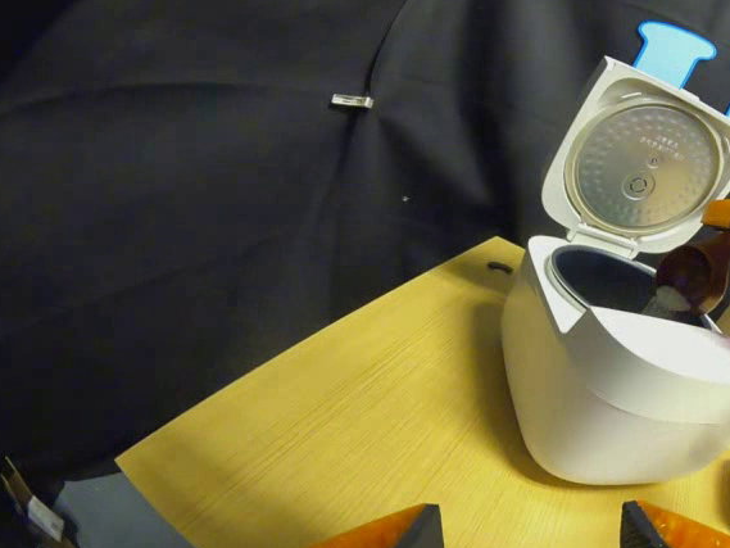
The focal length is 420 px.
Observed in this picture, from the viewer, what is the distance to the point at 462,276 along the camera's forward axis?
647 millimetres

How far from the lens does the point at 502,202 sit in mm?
801

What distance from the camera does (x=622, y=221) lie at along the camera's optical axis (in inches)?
17.20

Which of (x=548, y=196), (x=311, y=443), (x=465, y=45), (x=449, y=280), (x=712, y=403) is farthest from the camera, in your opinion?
(x=465, y=45)

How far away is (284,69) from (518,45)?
444mm

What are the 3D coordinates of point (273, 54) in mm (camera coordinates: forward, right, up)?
(624, -206, 432)

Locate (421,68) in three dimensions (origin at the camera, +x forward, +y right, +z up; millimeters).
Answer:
(779, 73, 496)

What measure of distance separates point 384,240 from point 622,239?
22.73 inches

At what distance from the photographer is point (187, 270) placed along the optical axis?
2.345 feet

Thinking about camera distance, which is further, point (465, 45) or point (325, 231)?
point (325, 231)

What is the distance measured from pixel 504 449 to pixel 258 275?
2.156 feet

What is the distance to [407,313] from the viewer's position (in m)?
0.526

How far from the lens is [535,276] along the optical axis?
0.372 metres

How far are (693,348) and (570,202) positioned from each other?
0.934 ft

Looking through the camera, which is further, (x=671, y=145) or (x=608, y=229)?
(x=608, y=229)

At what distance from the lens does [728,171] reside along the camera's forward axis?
342mm

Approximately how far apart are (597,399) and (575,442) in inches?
2.08

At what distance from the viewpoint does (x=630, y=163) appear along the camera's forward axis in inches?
15.36

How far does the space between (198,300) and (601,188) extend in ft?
2.328

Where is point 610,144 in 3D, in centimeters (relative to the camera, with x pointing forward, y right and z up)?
(38.4, 25.7, 17.9)

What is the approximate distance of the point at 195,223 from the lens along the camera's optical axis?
0.691m

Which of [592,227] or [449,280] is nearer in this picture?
[592,227]

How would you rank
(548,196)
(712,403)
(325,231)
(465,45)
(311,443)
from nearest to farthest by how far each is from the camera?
(712,403), (311,443), (548,196), (465,45), (325,231)
